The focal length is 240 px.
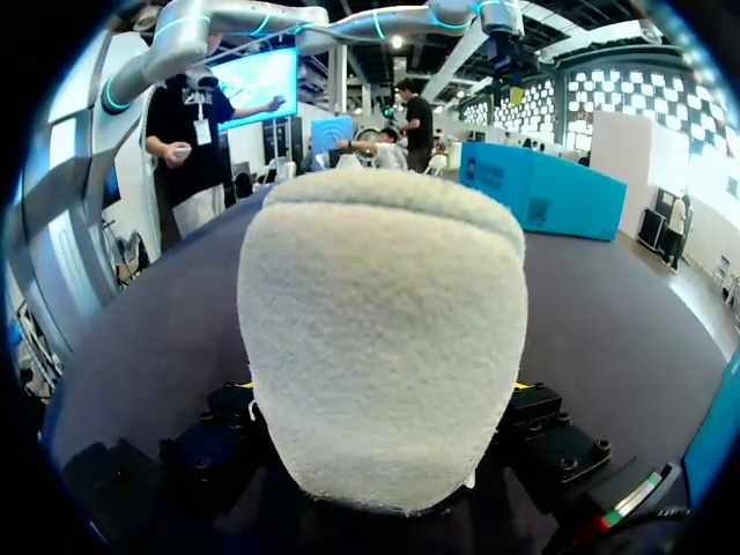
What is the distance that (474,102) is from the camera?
514.6cm

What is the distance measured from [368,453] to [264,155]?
4.799m

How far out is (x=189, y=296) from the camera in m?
0.207

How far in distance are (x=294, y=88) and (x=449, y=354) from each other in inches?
82.27

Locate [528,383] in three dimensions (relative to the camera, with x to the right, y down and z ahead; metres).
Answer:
(0.093, 0.065, 0.130)

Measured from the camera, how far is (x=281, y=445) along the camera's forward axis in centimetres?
5.0

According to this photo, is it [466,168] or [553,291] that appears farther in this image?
[466,168]

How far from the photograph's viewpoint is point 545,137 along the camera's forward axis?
417.3 cm

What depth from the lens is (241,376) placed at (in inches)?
5.29

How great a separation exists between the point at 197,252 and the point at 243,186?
10.504ft

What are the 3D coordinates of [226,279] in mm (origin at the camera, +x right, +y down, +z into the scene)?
(-184, -6, 236)

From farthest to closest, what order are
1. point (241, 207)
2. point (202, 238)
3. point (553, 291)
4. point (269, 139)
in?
1. point (269, 139)
2. point (241, 207)
3. point (202, 238)
4. point (553, 291)

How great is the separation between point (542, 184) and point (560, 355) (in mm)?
298

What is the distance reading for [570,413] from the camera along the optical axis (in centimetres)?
10.5

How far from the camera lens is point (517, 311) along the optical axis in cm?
4.6

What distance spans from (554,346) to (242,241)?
41.7 cm

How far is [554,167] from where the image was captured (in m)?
0.292

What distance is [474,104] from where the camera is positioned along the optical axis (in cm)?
517.0

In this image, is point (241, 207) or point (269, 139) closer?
point (241, 207)

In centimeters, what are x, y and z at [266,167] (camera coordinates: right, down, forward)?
(-206.2, -201.6, 347.8)

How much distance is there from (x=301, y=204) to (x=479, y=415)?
0.060 metres

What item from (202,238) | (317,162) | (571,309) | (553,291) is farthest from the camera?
(317,162)

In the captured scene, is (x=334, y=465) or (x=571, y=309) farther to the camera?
(x=571, y=309)
